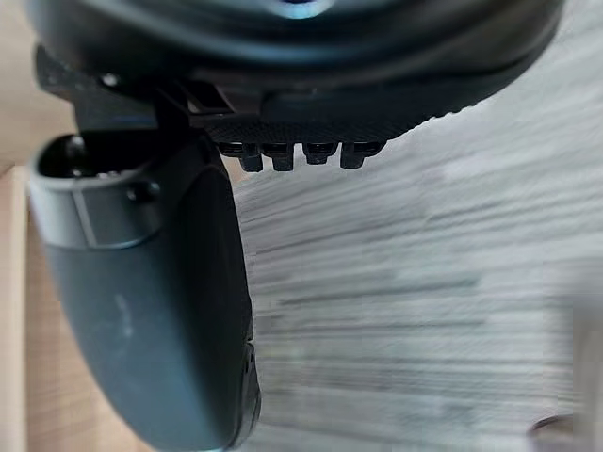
In this picture, how far from the camera is the spot at pixel 354,166?
A) 8.3 cm
B) 14.7 cm
=> B
Which is further into the scene, the spot at pixel 174,420 or the spot at pixel 493,322?
A) the spot at pixel 493,322
B) the spot at pixel 174,420
=> A
Report the depth value at the spot at pixel 162,430.
A) 1.3 cm
B) 2.9 cm
C) 13.8 cm
D) 6.3 cm
=> D
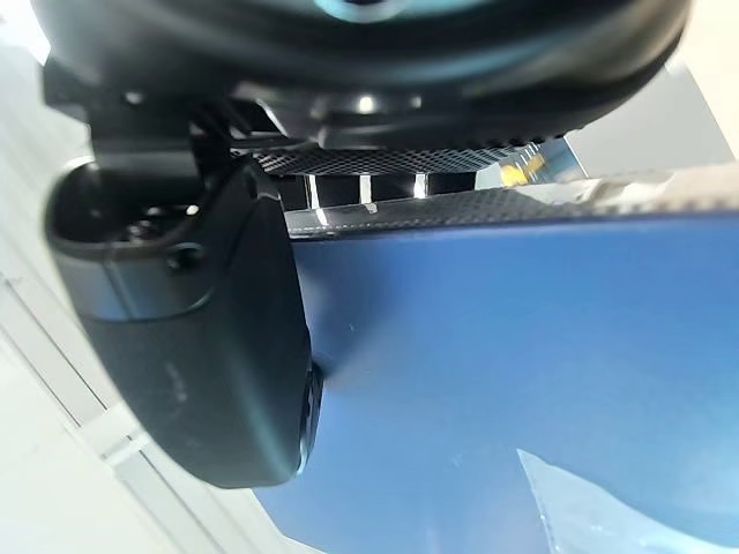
In this picture, how far from the camera is the spot at pixel 704,498?
A) 8.0 cm
B) 13.4 cm
C) 4.8 cm
=> A
Which is further into the scene, the spot at pixel 431,502 or the spot at pixel 701,533?
A) the spot at pixel 431,502
B) the spot at pixel 701,533
=> A
Report the depth value at the spot at pixel 310,357.
A) 8.9 cm
B) 5.4 cm
C) 3.2 cm
D) 14.9 cm
=> A
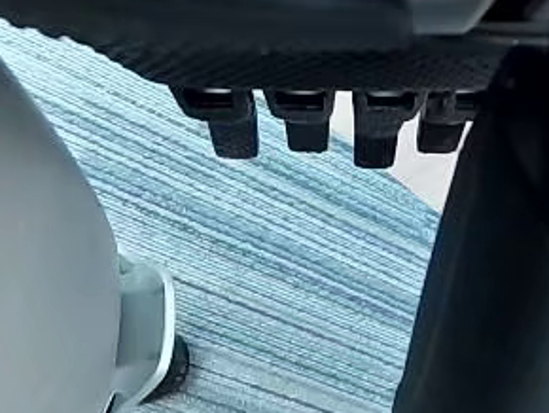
In this picture, how far from the camera is the spot at pixel 29,196?
A) 6.1 cm
B) 10.1 cm
=> B
Which is further into the scene, the spot at pixel 368,190 or the spot at pixel 80,260?
A) the spot at pixel 80,260
B) the spot at pixel 368,190
=> B
Report the depth value at the spot at pixel 324,313.
A) 50.5 cm
B) 25.2 cm
C) 101.4 cm
=> A
